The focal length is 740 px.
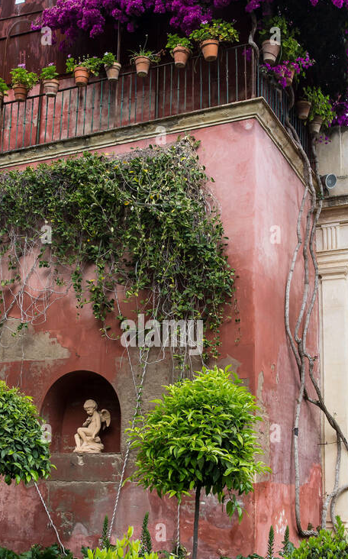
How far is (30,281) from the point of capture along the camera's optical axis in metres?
9.62

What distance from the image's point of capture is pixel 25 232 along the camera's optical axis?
9.80 metres

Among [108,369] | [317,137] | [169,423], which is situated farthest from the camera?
[317,137]

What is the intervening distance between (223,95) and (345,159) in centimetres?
251

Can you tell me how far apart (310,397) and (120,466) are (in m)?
2.93

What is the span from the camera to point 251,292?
833cm

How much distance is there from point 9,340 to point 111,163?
2.60 meters

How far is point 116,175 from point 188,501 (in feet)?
12.9

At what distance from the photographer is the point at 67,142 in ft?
32.9

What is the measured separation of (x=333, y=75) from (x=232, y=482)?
266 inches

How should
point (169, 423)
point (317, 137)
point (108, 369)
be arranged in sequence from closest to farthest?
point (169, 423) < point (108, 369) < point (317, 137)

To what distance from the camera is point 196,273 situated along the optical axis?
8405mm

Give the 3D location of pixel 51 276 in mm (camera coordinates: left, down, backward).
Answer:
(1566, -39, -9489)

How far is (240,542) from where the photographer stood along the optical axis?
24.4ft

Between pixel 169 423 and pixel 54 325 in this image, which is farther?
pixel 54 325

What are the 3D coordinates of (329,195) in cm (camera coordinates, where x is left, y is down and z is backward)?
(-223, -119, -1087)

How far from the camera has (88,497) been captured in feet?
27.4

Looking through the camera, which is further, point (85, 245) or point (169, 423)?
point (85, 245)

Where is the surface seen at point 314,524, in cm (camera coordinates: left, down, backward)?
(-183, 316, -930)

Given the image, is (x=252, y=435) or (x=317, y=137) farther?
(x=317, y=137)

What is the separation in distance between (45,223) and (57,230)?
28 centimetres

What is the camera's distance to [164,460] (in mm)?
6117

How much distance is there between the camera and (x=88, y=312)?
910cm
